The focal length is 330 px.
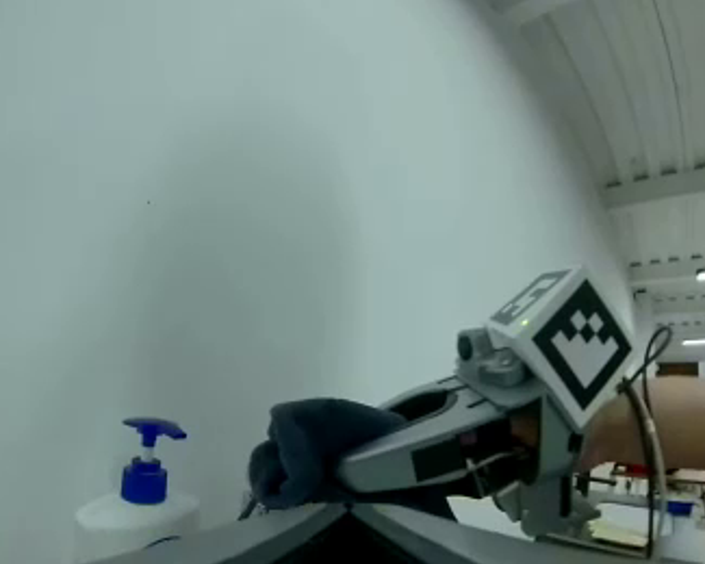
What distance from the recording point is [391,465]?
6.13 inches

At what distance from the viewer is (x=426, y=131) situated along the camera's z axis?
57.6 centimetres

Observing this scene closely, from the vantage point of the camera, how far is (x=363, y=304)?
39.9 cm

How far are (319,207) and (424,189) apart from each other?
0.224 metres

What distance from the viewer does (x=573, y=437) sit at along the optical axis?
0.472 ft

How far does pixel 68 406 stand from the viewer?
18.7cm

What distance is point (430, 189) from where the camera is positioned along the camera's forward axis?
0.545 m

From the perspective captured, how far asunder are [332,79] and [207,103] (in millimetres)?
206

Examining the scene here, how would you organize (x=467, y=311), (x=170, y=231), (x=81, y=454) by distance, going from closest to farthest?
(x=81, y=454)
(x=170, y=231)
(x=467, y=311)

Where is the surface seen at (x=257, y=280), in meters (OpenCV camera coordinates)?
(-0.093, -0.002, 0.314)

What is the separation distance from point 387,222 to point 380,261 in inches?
2.43

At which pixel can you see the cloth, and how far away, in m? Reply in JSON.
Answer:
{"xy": [322, 432], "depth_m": 0.163}

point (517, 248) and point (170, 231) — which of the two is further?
point (517, 248)

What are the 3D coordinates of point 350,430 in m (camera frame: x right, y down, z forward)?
(-0.001, 0.083, 0.170)

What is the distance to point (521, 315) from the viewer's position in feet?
0.564

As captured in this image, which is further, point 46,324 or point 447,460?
point 46,324

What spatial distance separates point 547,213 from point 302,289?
0.997 meters

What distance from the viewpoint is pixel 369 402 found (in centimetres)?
37.8
